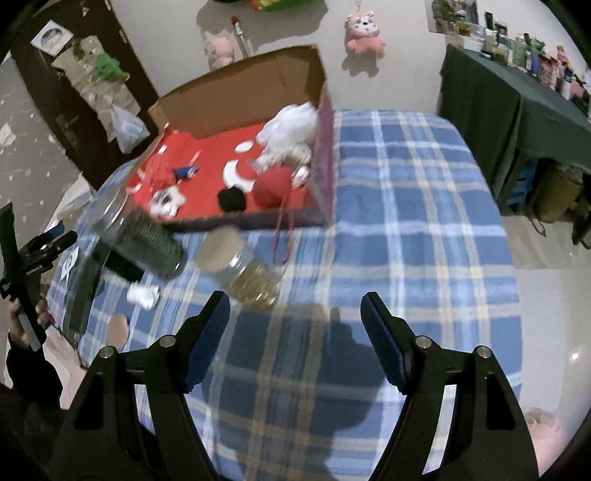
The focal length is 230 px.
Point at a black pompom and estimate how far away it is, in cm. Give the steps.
Pixel: (231, 197)
Edges: (217, 200), (246, 198)
Size in the image = √((246 − 217)² + (200 − 198)²) = 29 px
Physical size ≈ 3.5 cm
Depth = focal length × physical size ÷ size in the image = 230 × 3.5 ÷ 29 = 27.8 cm
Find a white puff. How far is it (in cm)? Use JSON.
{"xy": [291, 129], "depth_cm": 25.1}
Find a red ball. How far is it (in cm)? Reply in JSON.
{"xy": [271, 188], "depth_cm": 23.3}
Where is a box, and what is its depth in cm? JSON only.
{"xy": [236, 92], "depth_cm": 35.7}
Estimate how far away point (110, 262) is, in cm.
22.5
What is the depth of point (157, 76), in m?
1.095
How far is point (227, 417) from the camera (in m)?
0.149
